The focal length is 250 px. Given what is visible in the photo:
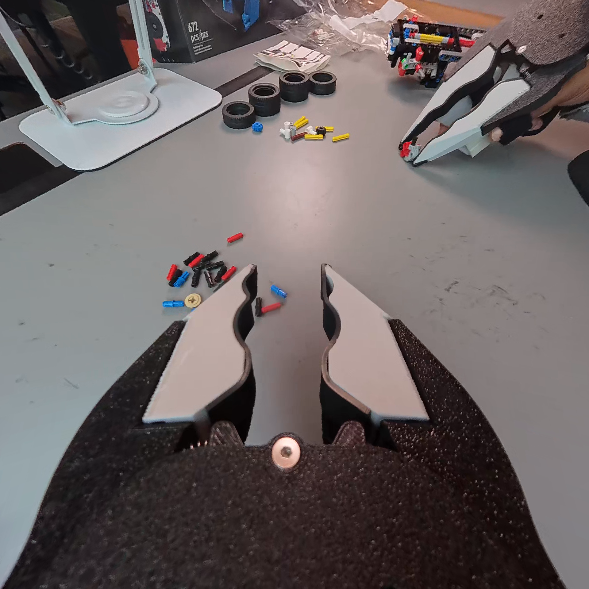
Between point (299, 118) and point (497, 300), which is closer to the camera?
point (497, 300)

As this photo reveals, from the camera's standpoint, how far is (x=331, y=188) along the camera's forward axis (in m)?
0.274

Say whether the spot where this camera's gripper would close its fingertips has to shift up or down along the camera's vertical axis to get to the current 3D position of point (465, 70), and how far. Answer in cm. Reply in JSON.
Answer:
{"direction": "up", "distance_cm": 21.6}

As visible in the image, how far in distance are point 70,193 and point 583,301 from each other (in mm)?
500

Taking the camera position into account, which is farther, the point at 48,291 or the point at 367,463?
the point at 48,291

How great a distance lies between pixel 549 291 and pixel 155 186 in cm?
39.4

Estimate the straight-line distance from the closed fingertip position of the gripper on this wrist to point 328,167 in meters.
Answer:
0.197

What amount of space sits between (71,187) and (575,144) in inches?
23.98

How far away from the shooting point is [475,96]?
27.1 centimetres

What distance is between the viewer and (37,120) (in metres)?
0.321

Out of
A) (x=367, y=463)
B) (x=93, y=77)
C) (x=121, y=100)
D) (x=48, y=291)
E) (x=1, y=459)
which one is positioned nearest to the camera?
(x=367, y=463)

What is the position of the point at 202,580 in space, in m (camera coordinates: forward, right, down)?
(0.037, -0.014, 0.043)

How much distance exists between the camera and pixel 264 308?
199mm

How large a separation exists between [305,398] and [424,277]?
147mm

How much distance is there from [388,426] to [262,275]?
0.567 ft

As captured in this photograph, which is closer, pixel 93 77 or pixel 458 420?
pixel 458 420

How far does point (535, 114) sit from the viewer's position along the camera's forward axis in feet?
0.804

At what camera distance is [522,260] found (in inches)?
9.02

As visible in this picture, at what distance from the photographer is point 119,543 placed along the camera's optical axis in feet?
0.132

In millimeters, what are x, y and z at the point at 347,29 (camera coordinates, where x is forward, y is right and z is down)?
(416, 89, -446)

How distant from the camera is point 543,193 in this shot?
0.274 meters

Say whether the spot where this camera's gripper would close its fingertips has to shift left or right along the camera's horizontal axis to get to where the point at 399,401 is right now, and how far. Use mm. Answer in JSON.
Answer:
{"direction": "right", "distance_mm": 28}

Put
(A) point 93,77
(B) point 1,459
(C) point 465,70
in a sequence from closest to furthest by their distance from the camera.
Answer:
1. (B) point 1,459
2. (C) point 465,70
3. (A) point 93,77

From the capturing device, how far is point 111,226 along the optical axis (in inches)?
9.55

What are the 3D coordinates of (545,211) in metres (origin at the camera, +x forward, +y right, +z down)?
(0.260, 0.265, -0.087)

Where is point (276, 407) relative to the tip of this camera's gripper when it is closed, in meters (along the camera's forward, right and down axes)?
(0.015, -0.012, 0.091)

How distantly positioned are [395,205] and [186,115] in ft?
0.987
